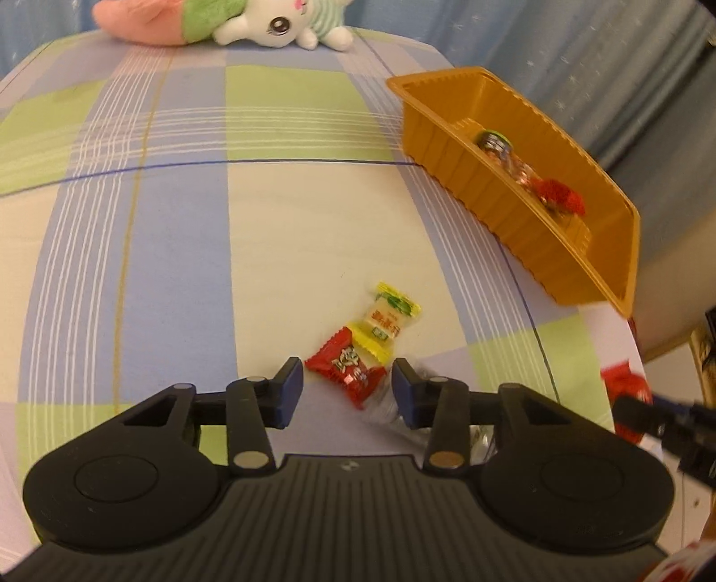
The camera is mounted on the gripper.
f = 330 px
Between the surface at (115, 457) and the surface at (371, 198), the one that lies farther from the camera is the surface at (371, 198).
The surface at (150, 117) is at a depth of 239 millimetres.
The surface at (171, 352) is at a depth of 161 millimetres.
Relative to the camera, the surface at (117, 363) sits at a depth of 148 millimetres.
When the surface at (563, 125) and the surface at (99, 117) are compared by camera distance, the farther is the surface at (563, 125).
